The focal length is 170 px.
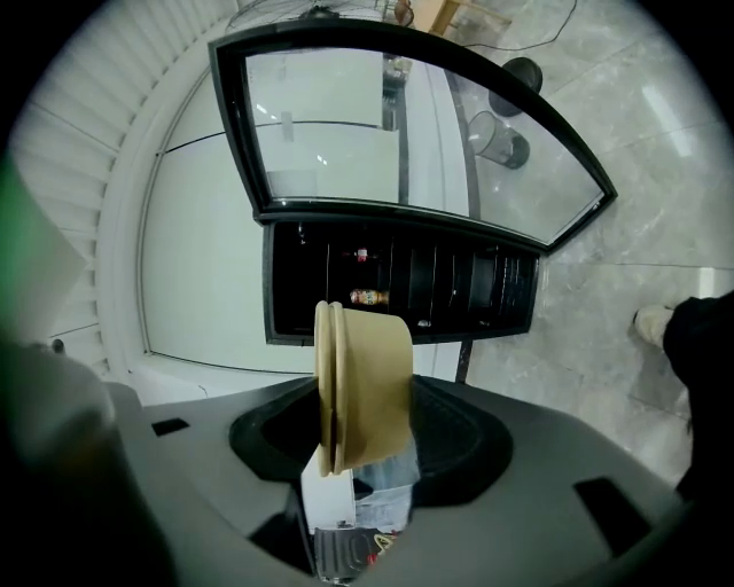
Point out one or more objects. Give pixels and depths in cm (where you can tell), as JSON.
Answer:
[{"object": "door", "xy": [401, 126]}, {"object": "container", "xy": [360, 385], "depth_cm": 8.2}]

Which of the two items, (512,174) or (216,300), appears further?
(216,300)

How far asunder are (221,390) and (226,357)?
257 mm

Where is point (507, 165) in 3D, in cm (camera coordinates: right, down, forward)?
(77.6, -70.4, 69.1)

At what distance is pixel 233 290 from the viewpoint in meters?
0.950

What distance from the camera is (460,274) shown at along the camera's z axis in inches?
31.81

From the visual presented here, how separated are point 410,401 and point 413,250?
749 mm

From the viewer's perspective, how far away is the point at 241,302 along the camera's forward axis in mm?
964

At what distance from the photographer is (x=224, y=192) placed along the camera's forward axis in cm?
88.2

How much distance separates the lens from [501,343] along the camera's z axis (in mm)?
800

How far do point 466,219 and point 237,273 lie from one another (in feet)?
4.016

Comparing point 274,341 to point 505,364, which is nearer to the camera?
point 274,341

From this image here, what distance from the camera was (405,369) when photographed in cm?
9.4

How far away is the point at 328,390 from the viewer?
7.7 cm

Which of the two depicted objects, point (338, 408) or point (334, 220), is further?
point (334, 220)

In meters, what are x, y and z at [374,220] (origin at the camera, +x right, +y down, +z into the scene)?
(0.013, -0.172, 0.408)

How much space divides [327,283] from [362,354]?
49.9 centimetres

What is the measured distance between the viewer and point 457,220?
428 millimetres
